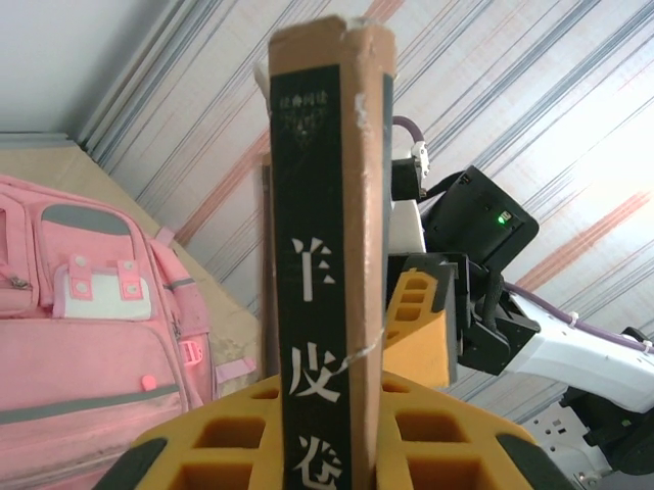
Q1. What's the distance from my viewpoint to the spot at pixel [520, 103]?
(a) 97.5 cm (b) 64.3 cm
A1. b

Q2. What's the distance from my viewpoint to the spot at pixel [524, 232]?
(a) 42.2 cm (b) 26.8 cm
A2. b

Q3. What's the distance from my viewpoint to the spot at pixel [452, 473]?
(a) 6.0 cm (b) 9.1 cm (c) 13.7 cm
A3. a

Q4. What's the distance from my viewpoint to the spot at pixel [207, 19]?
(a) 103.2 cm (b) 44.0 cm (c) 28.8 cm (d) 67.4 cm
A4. d

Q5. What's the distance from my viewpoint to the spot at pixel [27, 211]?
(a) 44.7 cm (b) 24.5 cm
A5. a

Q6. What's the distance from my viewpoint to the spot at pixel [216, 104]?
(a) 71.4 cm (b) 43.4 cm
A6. a

